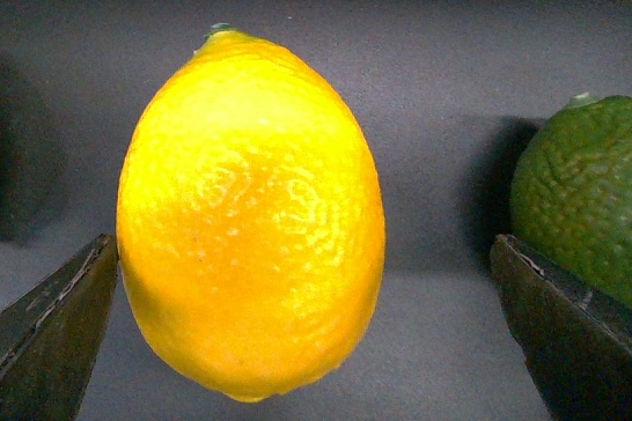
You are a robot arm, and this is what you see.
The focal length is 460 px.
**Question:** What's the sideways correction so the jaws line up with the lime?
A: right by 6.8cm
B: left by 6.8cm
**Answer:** A

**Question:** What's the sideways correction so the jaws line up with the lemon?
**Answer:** Left by 1.0cm.

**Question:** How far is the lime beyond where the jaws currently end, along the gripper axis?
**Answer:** 1.4cm.

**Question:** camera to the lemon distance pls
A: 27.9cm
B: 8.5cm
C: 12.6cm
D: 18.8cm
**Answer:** B

